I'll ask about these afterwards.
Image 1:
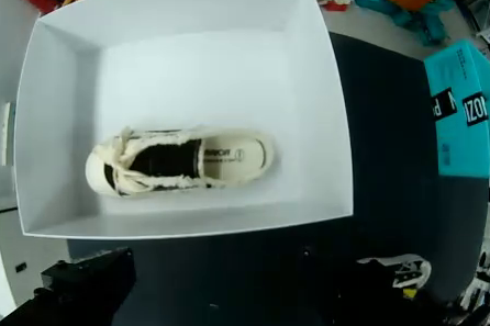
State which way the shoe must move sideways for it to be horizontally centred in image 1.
right

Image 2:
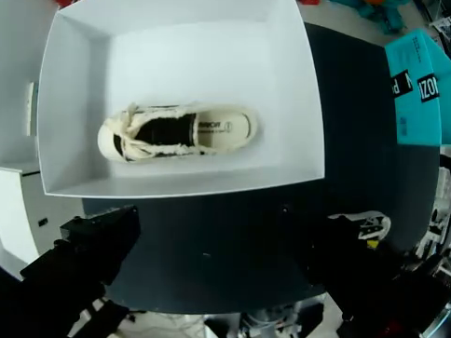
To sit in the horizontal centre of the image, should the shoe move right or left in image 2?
right

